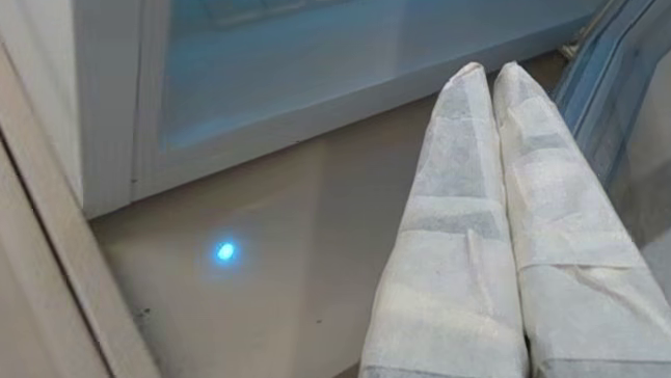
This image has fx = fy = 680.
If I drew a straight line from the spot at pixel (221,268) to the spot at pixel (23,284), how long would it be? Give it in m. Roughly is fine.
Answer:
0.09 m
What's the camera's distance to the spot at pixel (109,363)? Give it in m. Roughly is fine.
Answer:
0.30 m
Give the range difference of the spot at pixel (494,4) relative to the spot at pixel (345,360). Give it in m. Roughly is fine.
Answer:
0.09 m
